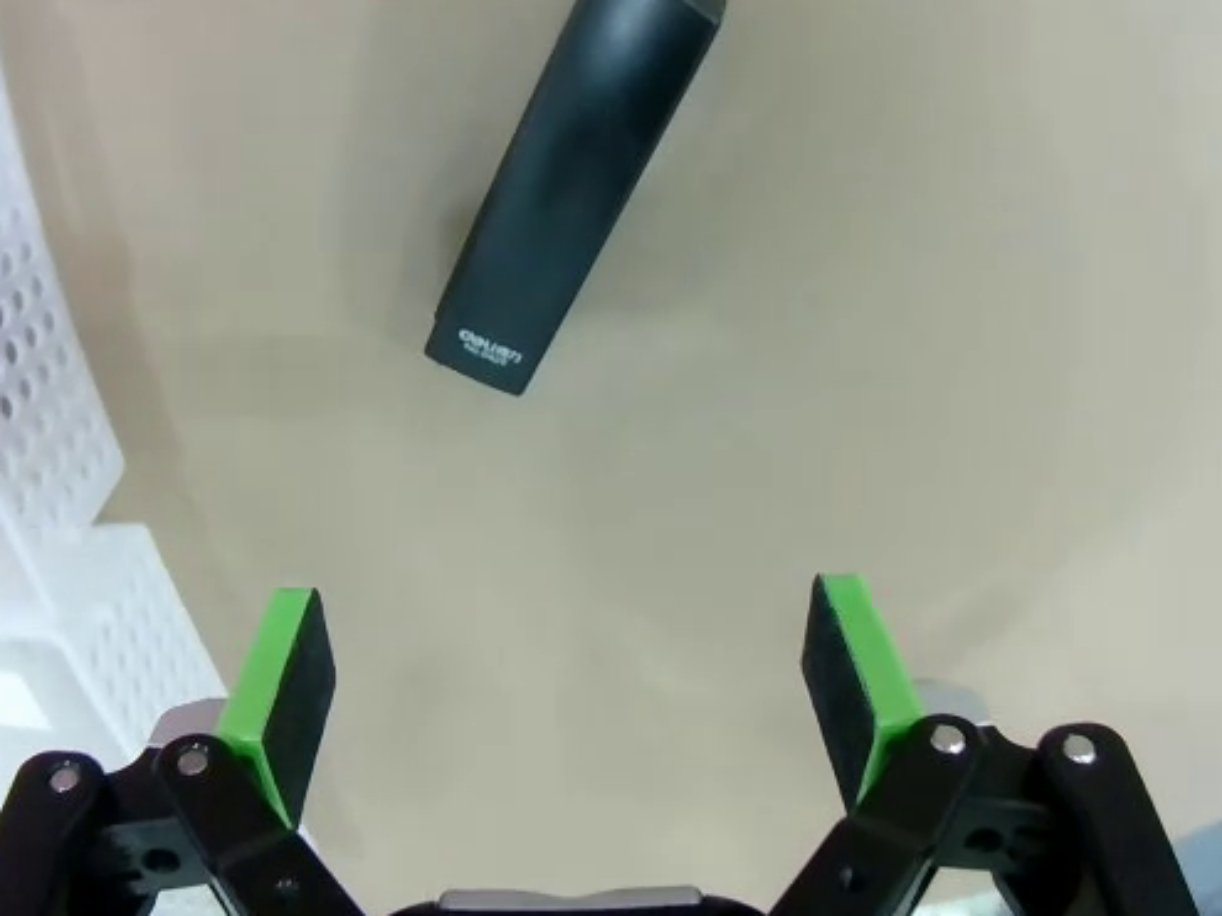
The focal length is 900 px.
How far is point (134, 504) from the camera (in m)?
0.291
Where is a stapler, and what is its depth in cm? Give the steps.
Position in the image: (581, 188)
Edges: (515, 131), (632, 188)
Apparent size = √((632 - 515)² + (188 - 131)²) = 130 px
Real size ≈ 2.8 cm
Distance from the camera = focal length · real size / apparent size = 900 · 2.8 / 130 = 19.4 cm
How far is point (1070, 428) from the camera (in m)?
0.255
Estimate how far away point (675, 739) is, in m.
0.319
